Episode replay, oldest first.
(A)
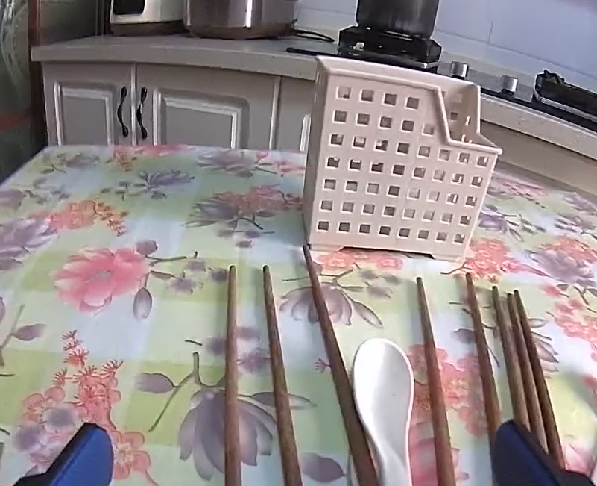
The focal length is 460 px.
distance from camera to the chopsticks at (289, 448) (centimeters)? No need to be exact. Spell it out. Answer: Twenty-one centimetres
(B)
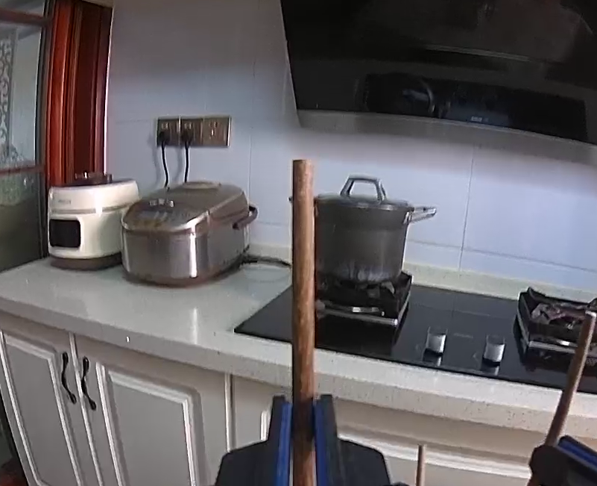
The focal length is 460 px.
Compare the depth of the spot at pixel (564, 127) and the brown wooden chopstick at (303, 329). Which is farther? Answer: The spot at pixel (564, 127)
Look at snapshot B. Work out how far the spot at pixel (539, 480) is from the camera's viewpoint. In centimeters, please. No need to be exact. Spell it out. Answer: Fifteen centimetres
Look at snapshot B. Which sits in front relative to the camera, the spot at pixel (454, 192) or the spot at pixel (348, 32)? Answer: The spot at pixel (348, 32)
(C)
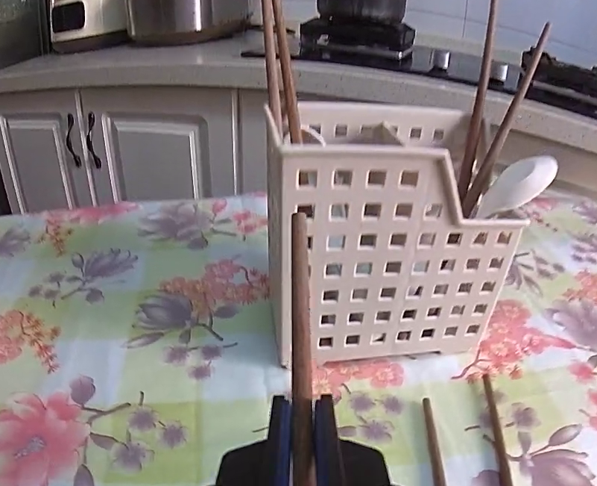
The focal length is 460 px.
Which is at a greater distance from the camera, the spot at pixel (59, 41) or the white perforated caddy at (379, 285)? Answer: The spot at pixel (59, 41)
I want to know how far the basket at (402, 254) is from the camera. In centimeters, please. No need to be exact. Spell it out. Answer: Twenty-five centimetres
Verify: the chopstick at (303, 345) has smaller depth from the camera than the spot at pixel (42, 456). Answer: Yes
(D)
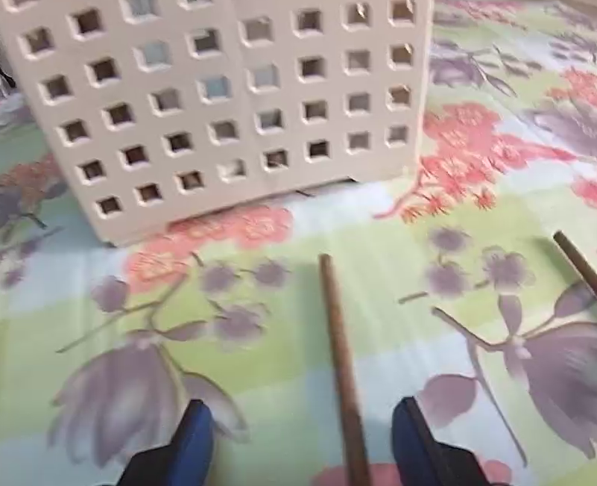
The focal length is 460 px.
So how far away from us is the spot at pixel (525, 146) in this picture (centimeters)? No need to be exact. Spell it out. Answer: Twenty-two centimetres
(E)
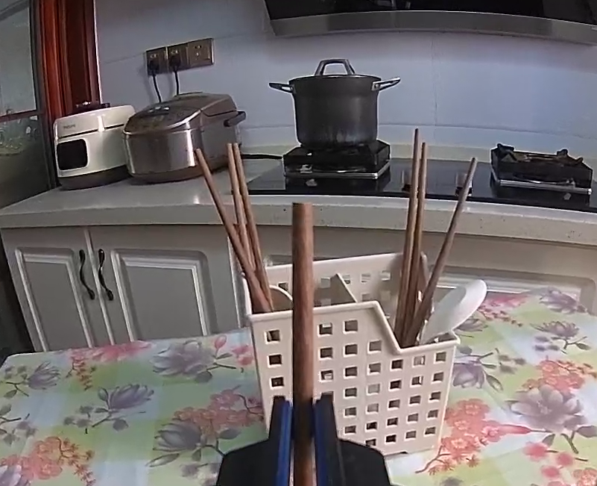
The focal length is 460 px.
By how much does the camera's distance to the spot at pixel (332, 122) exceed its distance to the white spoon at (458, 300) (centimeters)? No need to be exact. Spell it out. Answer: Sixty-four centimetres
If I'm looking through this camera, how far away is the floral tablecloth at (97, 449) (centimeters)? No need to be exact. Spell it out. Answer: Thirty-six centimetres
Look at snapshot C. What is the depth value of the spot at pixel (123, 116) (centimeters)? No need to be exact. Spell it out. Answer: Eighty-seven centimetres
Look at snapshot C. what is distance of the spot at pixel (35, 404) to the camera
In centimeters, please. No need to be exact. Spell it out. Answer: Twenty-five centimetres
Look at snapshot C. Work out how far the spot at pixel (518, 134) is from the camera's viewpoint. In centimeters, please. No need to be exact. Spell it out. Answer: Sixty-four centimetres
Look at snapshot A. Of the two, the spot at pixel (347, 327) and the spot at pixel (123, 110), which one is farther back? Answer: The spot at pixel (123, 110)
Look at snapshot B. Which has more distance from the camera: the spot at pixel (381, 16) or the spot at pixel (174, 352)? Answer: The spot at pixel (381, 16)
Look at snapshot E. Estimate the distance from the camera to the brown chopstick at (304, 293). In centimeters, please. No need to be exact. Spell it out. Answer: Fourteen centimetres
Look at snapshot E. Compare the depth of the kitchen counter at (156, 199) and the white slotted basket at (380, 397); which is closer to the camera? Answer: The white slotted basket
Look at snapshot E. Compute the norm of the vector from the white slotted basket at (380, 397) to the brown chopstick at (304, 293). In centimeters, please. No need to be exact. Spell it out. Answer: Twenty-one centimetres
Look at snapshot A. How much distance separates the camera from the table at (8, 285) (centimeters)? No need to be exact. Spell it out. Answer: Thirty centimetres
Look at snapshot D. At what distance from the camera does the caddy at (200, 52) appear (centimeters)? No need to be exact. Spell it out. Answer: Fourteen centimetres
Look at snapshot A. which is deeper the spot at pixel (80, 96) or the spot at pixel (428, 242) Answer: The spot at pixel (80, 96)
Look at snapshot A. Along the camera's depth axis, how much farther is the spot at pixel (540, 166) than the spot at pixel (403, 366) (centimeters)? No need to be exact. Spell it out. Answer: Forty-nine centimetres
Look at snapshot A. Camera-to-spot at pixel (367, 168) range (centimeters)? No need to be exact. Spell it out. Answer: Thirty-four centimetres
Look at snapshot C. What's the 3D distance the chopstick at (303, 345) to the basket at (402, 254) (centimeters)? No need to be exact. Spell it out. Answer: Twelve centimetres
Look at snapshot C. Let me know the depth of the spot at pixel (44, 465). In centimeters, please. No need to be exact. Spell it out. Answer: Twenty-one centimetres
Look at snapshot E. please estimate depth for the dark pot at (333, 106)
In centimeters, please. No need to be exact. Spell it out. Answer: Ninety-six centimetres
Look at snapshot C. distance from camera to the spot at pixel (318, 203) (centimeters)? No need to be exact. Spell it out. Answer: Twenty-two centimetres
